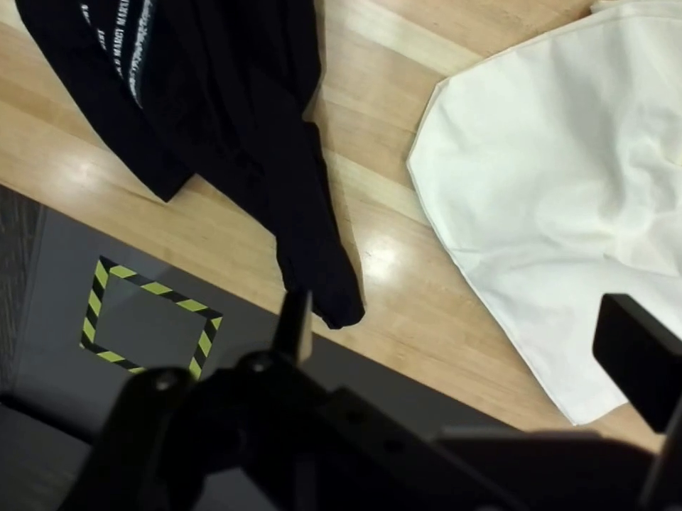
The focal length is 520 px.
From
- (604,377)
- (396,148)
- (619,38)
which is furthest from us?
(604,377)

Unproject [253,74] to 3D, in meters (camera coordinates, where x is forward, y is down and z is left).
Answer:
(0.425, -0.147, 0.070)

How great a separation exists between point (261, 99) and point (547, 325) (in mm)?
343

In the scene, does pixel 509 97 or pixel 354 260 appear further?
pixel 354 260

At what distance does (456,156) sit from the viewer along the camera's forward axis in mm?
460

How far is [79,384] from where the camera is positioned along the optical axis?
2.088 metres

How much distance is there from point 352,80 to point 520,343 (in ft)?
1.005

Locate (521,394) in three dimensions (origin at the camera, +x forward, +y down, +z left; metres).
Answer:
(0.574, 0.155, -0.201)

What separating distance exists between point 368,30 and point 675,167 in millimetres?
269

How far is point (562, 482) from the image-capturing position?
0.082 m

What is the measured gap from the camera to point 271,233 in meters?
0.545

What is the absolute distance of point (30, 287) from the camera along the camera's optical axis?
1917 millimetres

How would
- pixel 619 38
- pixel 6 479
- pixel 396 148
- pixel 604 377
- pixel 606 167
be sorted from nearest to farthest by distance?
pixel 619 38 → pixel 606 167 → pixel 396 148 → pixel 604 377 → pixel 6 479

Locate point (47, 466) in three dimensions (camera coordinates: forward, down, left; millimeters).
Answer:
(2096, 833, 1153)

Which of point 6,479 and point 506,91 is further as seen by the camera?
point 6,479

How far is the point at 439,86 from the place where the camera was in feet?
1.440

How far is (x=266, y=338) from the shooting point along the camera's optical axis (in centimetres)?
179.0

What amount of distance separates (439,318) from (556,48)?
0.924ft

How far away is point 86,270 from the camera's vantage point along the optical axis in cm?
182.4

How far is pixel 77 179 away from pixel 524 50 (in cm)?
46.3

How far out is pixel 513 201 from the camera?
0.455m

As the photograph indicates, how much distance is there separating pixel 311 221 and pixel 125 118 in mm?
202

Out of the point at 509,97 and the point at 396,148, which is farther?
the point at 396,148
